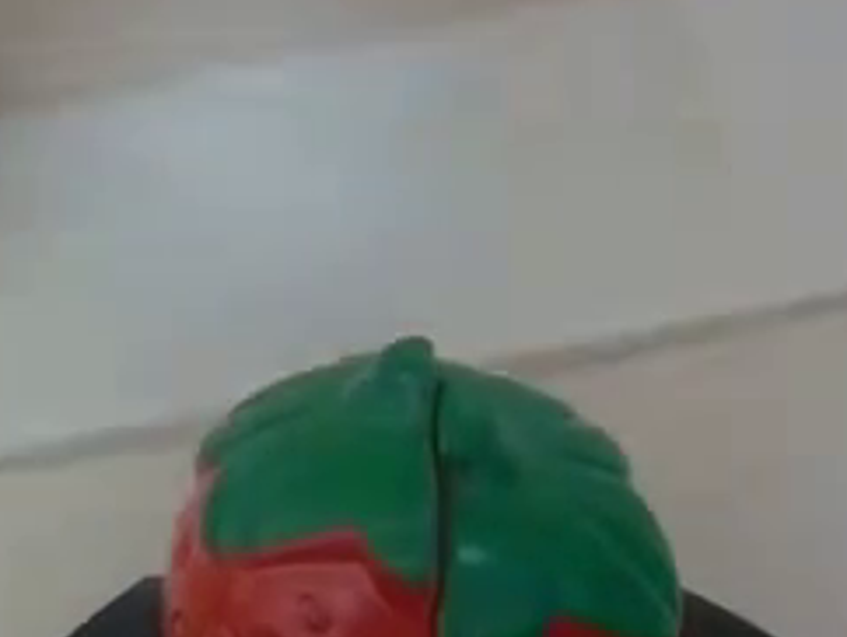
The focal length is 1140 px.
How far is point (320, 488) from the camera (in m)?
0.081
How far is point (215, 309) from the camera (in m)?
0.148
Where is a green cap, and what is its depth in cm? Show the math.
Position in the image: (537, 526)
Edge pixels: (245, 402), (677, 627)
Apparent size = √((677 - 245)² + (627 - 402)²) = 487 px
True size ≈ 3.7 cm
Depth = focal length × true size / apparent size = 1140 × 3.7 / 487 = 8.7 cm
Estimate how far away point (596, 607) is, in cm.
7.9
